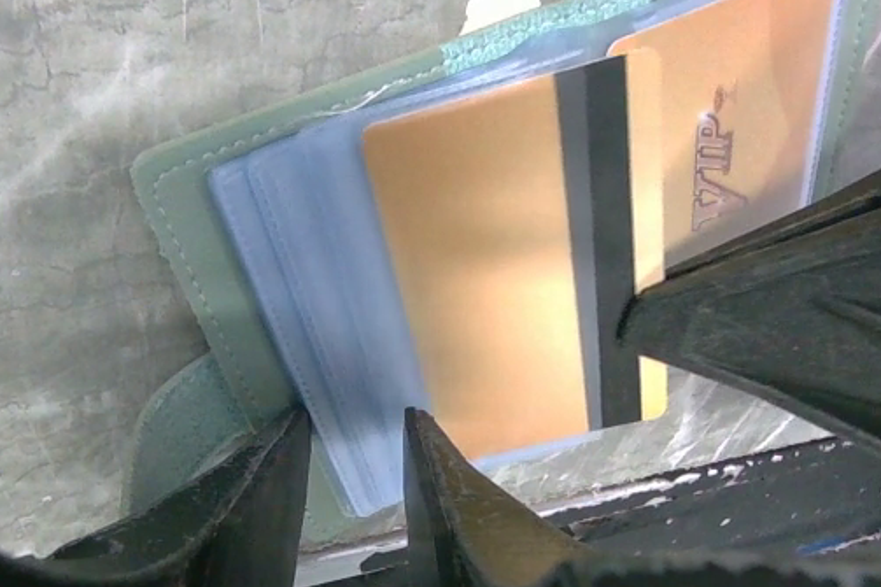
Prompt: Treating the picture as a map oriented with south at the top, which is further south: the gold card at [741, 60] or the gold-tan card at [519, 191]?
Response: the gold card

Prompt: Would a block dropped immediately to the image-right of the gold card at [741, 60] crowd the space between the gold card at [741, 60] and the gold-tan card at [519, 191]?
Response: no

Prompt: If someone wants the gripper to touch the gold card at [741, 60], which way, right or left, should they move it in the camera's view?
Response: right

